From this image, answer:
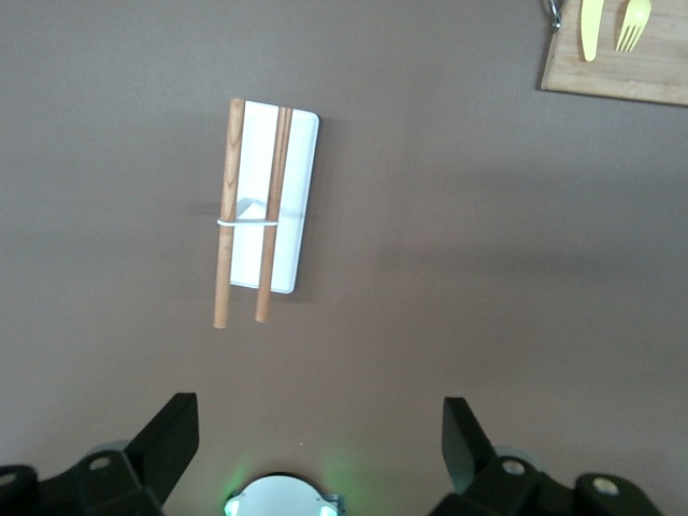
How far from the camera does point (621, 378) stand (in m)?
0.617

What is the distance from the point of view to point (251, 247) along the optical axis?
548 mm

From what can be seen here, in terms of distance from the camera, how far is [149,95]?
503 mm

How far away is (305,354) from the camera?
2.009 ft

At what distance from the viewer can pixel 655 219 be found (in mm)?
542

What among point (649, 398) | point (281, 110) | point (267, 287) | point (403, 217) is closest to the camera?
point (281, 110)

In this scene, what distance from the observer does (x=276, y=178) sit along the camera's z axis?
0.430m

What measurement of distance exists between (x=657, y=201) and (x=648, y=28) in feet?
0.677

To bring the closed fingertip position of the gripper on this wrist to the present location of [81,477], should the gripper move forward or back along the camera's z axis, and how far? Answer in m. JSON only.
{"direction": "back", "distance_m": 0.065}

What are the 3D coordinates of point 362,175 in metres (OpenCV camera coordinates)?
(0.020, -0.110, 0.530)

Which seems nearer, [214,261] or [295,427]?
[214,261]

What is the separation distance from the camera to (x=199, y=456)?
2.215 ft

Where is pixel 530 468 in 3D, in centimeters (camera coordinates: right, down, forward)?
(4.7, 5.3, 10.6)

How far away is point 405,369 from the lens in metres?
0.618

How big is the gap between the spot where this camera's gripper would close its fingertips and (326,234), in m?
0.403

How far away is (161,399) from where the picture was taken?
641 mm

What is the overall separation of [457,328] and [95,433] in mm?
595

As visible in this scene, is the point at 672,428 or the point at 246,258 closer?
the point at 246,258

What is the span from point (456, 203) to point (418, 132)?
0.103 meters

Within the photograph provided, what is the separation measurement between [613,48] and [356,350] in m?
0.492

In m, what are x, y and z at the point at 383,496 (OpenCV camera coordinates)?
(0.060, 0.392, 0.695)

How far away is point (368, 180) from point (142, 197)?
0.296 metres

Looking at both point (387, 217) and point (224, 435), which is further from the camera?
point (224, 435)

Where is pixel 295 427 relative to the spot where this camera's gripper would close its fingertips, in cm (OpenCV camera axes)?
(-7.2, 19.7, 49.0)

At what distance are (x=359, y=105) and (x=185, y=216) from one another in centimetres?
26.7

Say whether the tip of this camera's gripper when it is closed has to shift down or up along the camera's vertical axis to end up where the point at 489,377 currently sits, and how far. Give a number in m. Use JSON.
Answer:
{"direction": "down", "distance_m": 0.110}

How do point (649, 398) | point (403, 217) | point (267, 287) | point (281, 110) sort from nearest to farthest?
point (281, 110), point (267, 287), point (403, 217), point (649, 398)
